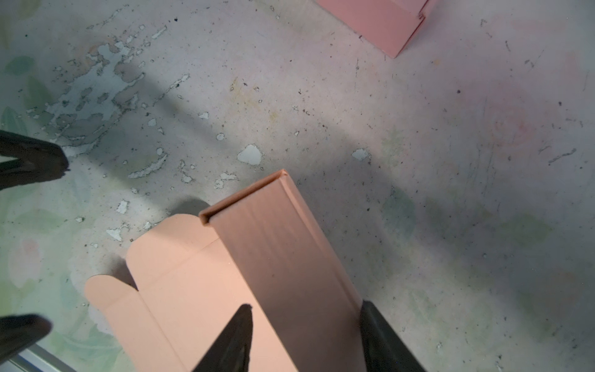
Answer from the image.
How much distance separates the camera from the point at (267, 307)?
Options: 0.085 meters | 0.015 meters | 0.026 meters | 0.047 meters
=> 0.085 meters
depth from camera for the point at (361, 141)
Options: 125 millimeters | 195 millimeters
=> 195 millimeters
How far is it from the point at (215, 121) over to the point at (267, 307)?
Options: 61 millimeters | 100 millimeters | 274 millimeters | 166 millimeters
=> 166 millimeters
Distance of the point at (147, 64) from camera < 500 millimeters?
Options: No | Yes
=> Yes
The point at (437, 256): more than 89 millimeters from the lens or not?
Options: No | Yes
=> Yes
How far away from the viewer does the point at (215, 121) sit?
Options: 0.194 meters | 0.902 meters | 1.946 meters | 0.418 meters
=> 0.194 meters
